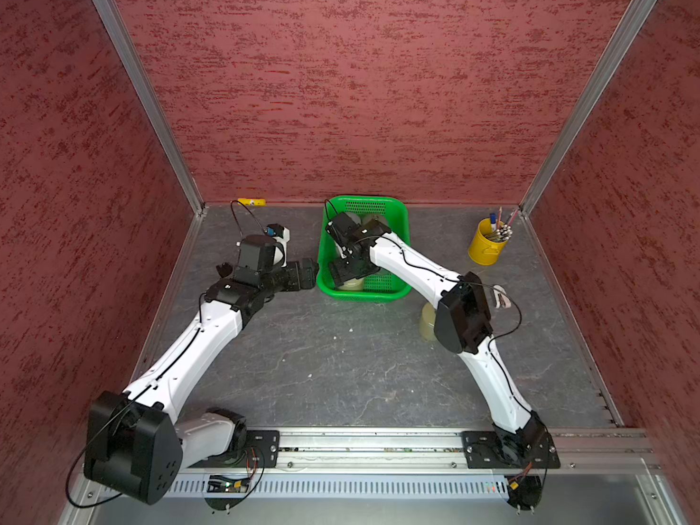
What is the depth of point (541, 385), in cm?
85.0
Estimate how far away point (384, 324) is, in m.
0.953
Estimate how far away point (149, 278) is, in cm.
98.1
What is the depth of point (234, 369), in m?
0.869
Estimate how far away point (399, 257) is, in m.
0.656
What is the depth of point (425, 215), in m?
1.220
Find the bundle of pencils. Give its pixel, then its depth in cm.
(500, 231), 94.1 cm
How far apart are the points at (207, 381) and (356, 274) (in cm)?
45.3
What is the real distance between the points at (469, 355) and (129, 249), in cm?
84.1
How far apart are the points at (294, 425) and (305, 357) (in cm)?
15.7
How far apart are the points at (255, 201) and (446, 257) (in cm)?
69.8
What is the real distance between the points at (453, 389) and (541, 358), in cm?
25.6
